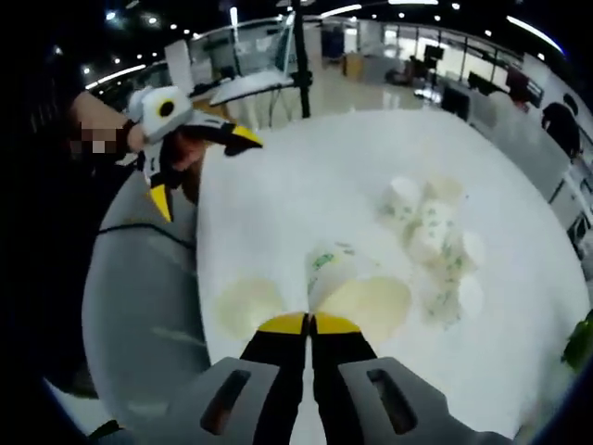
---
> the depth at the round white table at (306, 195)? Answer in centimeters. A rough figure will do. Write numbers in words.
Thirty-eight centimetres.
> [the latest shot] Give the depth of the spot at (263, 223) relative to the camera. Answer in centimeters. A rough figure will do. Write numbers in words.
Thirty-four centimetres.
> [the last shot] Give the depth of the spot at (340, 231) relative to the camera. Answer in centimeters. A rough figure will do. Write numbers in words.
Thirty-two centimetres.
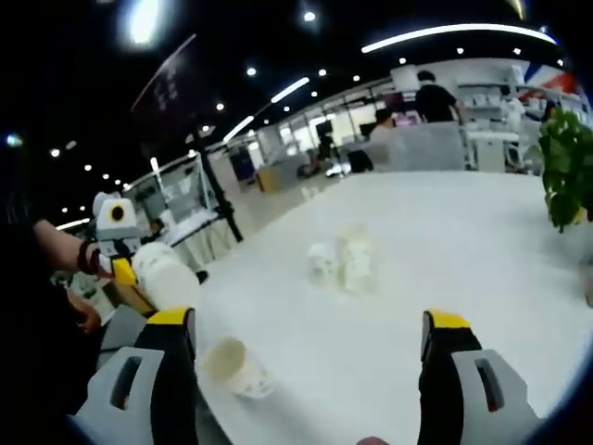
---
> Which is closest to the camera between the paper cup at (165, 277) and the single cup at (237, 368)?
The paper cup.
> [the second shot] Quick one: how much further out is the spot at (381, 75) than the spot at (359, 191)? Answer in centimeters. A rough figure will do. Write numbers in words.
Two hundred ninety-seven centimetres.
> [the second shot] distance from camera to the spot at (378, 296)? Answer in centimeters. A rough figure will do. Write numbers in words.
Thirty-two centimetres.
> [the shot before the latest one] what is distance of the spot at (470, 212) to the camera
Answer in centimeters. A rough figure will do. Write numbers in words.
Thirty-three centimetres.
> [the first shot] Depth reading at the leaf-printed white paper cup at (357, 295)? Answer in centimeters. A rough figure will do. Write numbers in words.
Ten centimetres.
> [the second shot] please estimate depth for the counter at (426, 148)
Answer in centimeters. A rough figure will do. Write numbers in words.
Eighty-six centimetres.
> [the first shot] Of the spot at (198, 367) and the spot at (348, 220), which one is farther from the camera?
The spot at (348, 220).
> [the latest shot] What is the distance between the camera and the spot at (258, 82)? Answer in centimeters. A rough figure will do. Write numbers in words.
Three hundred twenty-two centimetres.
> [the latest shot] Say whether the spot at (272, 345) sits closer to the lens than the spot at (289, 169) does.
Yes.
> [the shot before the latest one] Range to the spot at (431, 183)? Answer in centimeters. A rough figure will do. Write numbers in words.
Twenty-seven centimetres.
